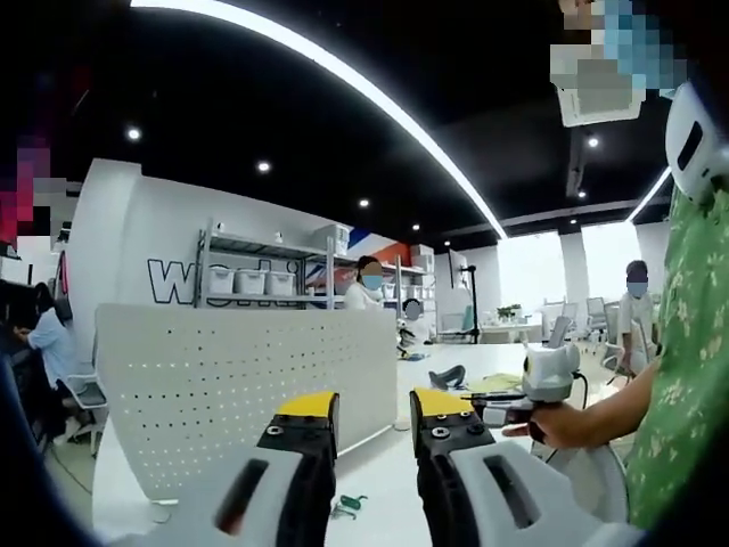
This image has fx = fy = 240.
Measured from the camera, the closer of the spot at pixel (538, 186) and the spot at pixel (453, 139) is the spot at pixel (453, 139).
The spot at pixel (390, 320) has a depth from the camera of 2 feet.
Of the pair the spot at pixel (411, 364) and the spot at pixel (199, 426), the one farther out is the spot at pixel (411, 364).
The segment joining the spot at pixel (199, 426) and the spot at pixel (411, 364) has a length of 4 feet.
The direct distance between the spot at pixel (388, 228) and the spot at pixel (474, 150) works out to 8 feet.
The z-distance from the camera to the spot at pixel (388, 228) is 16 feet.
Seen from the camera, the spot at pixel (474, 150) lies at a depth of 8 feet.
